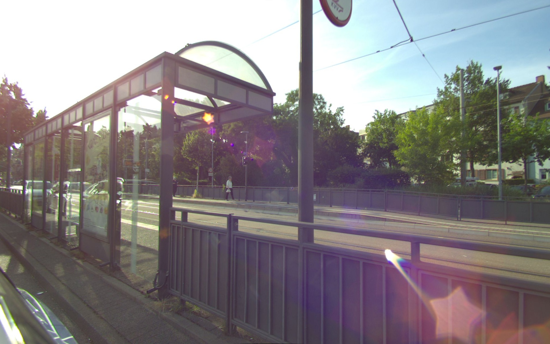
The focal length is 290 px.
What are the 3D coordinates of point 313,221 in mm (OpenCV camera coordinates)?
(1762, 1995, 11658)

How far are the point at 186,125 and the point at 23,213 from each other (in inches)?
257

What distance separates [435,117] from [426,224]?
614 inches

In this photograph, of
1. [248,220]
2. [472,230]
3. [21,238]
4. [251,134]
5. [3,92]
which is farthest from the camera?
[251,134]

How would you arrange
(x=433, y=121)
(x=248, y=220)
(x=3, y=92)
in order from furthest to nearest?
(x=433, y=121) → (x=3, y=92) → (x=248, y=220)

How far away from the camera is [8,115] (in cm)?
1190

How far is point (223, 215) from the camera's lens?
1360 cm

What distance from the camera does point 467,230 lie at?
28.3ft

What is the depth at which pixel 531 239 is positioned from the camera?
7.70 m

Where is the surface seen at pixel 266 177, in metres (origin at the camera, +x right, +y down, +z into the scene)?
(-0.43, 0.76, 32.58)

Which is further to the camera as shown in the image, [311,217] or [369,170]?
[369,170]

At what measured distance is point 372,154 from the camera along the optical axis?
1304 inches

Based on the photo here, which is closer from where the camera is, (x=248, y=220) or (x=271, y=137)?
(x=248, y=220)

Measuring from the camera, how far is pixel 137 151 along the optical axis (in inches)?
139

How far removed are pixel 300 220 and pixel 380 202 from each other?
408cm

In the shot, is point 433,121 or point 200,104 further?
point 433,121

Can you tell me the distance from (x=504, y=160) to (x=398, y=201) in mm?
13131

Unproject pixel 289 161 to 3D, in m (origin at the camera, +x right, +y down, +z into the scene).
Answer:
(2.28, -1.14, 34.07)

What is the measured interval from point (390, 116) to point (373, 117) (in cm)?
189

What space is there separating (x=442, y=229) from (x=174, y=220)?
970cm

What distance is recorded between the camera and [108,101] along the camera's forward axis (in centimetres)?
405

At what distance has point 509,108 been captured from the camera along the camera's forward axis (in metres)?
37.1

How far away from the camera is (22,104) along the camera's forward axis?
13.7 meters
